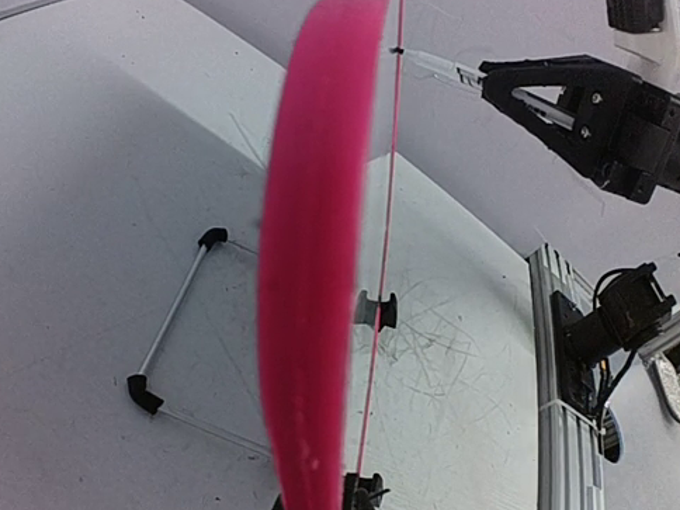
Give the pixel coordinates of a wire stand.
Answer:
(177,305)

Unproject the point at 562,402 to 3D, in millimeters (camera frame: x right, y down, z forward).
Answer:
(254, 166, 486)

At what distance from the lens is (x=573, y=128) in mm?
245

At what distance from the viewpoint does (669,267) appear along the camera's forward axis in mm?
469

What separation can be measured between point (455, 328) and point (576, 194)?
0.33 metres

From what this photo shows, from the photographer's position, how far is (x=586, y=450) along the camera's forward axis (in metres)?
0.46

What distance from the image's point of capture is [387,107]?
0.65m

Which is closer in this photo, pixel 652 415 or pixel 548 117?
pixel 548 117

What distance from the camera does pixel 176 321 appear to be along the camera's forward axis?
1.003 feet

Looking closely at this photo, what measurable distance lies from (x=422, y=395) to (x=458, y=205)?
0.34 metres

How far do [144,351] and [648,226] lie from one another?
0.71 meters

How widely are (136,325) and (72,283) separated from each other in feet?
0.17

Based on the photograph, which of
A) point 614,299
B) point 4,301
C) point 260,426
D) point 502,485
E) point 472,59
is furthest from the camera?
point 472,59

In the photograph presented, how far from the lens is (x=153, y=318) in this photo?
0.30 meters

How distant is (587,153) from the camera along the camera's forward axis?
243mm

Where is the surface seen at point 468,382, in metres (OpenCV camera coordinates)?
(0.124, 0.122, 0.438)

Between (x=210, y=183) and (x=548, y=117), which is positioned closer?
(x=548, y=117)

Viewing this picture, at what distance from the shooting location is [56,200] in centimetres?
30.1
